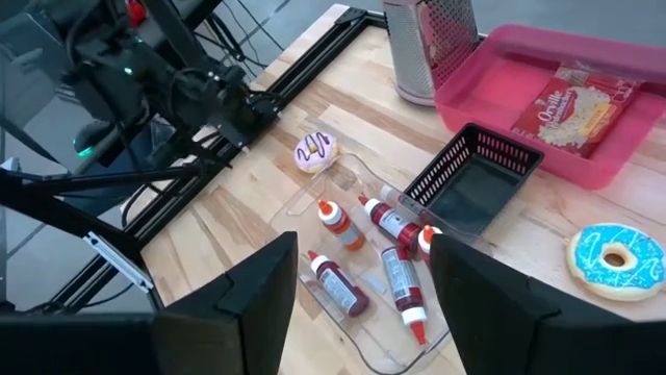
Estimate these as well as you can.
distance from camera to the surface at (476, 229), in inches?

17.5 in

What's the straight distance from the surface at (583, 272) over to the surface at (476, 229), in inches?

4.9 in

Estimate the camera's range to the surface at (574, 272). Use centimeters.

36.2 cm

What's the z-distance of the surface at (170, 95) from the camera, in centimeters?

42.9 cm

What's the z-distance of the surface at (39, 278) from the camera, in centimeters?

238.3 cm

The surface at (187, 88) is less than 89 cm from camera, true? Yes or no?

yes

